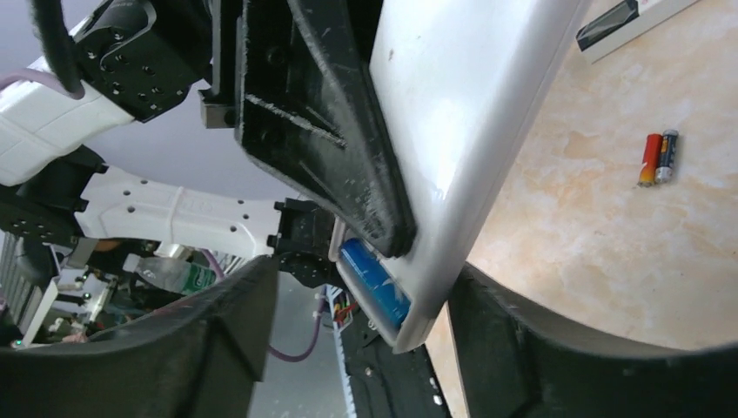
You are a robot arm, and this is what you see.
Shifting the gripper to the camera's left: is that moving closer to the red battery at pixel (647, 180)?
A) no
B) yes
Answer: A
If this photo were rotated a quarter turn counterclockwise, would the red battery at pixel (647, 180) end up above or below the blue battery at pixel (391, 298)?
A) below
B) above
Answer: B
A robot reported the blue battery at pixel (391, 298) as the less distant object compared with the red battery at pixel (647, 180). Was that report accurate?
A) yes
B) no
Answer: A
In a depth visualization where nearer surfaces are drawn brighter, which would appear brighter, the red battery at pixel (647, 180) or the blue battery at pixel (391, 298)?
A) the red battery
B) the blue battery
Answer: B
